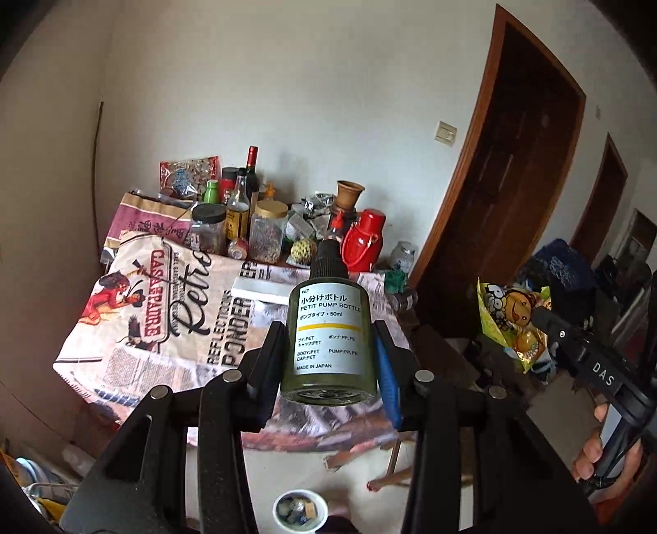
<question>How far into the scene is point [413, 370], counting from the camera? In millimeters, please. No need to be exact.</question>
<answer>Roughly 80mm from the viewpoint.</answer>
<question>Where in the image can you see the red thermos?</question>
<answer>[364, 240]</answer>
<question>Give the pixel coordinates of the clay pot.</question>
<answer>[349, 193]</answer>
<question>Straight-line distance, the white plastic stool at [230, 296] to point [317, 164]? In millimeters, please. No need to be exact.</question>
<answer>The camera can't see the white plastic stool from here.</answer>
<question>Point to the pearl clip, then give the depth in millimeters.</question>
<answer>This image doesn't seem to have a pearl clip in it.</answer>
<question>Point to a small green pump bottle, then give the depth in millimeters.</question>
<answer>[329, 341], 93mm</answer>
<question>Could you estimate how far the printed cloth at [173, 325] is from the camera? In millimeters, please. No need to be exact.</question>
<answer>Roughly 434mm.</answer>
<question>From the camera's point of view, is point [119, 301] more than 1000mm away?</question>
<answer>no</answer>
